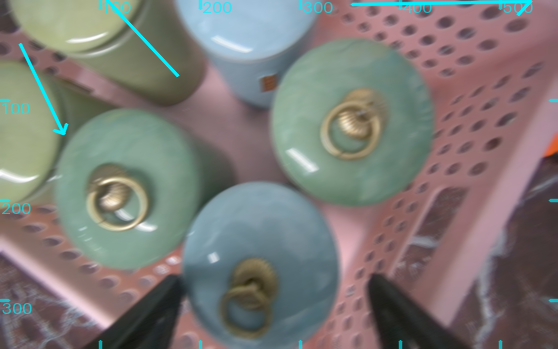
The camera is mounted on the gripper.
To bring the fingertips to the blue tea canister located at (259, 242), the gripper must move 7 millimetres left, 21 millimetres up and 4 millimetres forward.
